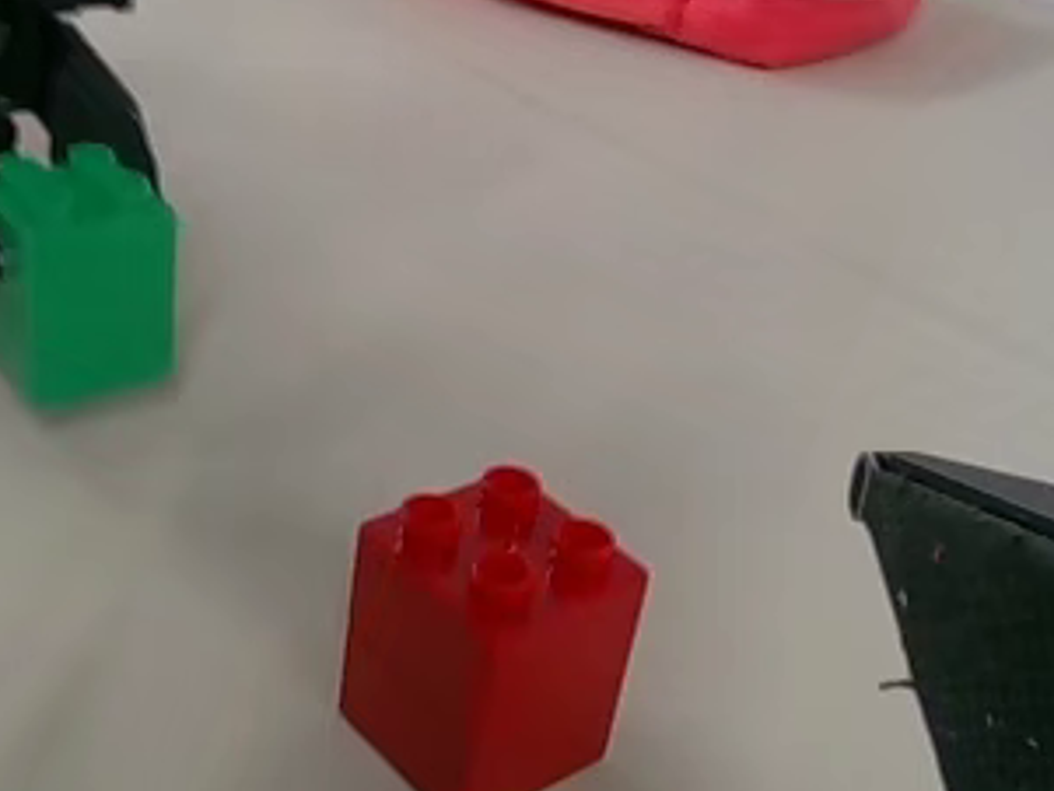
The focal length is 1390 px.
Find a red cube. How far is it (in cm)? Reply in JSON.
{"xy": [498, 603], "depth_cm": 18.9}
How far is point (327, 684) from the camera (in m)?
0.230
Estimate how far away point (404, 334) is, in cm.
34.1
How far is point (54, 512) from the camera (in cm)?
26.6
